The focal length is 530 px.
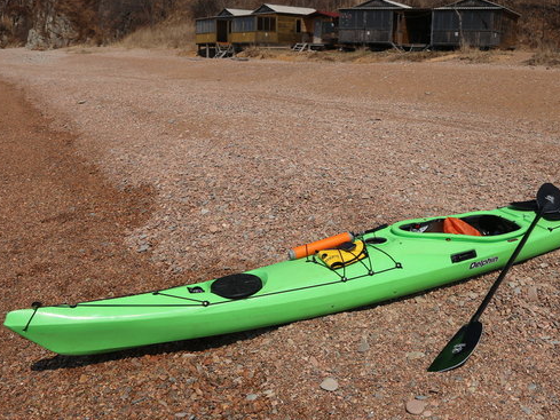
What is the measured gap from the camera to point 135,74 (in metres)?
30.5

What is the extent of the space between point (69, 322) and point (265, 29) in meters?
37.3

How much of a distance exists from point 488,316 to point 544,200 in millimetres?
1398

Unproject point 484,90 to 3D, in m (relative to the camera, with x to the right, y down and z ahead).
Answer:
(6.97, -4.05, 17.34)

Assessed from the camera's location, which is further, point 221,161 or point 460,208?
point 221,161

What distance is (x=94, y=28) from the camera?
6105 cm

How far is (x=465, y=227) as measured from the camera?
581 cm

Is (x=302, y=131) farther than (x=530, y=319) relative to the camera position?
Yes

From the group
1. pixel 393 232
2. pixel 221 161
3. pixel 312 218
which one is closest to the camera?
pixel 393 232

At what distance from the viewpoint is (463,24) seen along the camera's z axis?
96.8ft

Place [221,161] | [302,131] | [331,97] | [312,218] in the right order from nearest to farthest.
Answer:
[312,218], [221,161], [302,131], [331,97]

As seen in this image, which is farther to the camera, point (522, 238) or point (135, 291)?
point (135, 291)

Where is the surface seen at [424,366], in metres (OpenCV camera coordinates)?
(1.25, 1.36, 4.42)

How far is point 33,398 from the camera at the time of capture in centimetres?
449

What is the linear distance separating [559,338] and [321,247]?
2.43 meters

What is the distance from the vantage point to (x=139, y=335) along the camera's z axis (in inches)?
182

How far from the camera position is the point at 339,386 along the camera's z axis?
4.28 m

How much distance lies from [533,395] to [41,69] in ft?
130

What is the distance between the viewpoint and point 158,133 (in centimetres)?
1303

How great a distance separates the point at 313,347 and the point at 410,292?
1.23 meters

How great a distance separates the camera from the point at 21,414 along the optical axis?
4.33 metres

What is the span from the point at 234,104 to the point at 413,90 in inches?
251

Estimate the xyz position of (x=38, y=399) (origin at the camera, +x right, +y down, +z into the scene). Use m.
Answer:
(-1.96, 1.56, 4.47)
